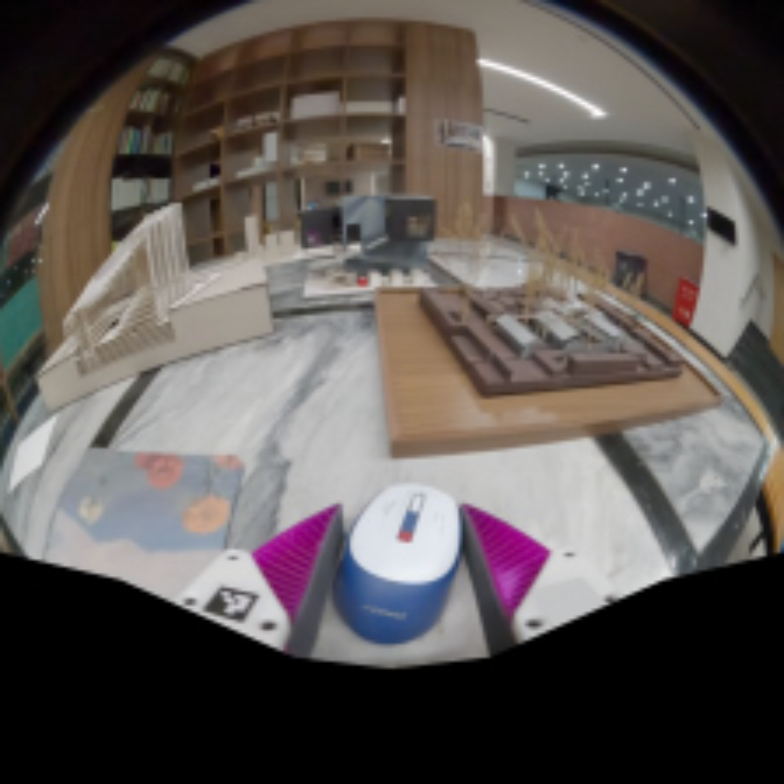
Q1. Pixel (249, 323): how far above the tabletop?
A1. Approximately 29mm

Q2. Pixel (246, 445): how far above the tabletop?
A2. Approximately 0mm

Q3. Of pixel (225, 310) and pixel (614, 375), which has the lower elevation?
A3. Pixel (614, 375)

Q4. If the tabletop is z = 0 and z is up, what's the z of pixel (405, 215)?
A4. Approximately 169mm

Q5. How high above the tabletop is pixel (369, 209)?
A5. Approximately 182mm

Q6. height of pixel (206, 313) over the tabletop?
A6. Approximately 60mm

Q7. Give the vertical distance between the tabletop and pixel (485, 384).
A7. Approximately 24mm

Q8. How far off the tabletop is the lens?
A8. Approximately 188mm

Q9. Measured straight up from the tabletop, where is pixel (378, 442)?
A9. Approximately 0mm

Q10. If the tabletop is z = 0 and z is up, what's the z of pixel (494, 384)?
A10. Approximately 25mm

